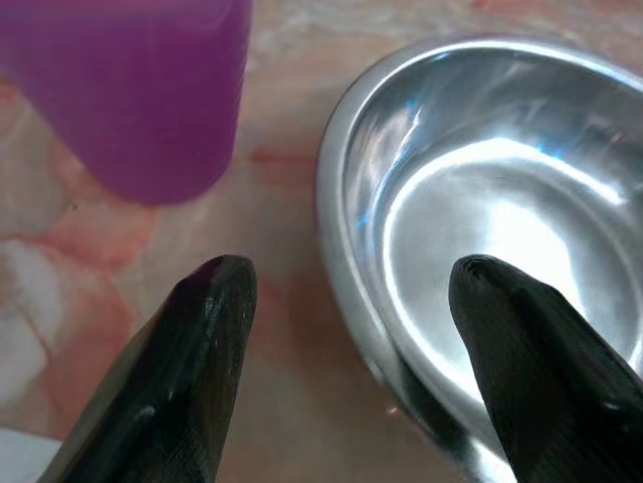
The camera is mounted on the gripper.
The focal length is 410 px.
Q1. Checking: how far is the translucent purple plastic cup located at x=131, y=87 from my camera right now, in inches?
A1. Around 3.8 in.

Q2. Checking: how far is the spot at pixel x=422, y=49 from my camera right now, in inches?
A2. Around 5.7 in.

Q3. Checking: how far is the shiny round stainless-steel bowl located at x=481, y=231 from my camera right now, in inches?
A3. Around 6.7 in.

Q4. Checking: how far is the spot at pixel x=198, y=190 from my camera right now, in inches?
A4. Around 6.0 in.

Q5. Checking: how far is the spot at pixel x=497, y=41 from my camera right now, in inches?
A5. Around 6.0 in.

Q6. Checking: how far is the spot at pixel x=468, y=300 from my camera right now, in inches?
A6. Around 3.7 in.

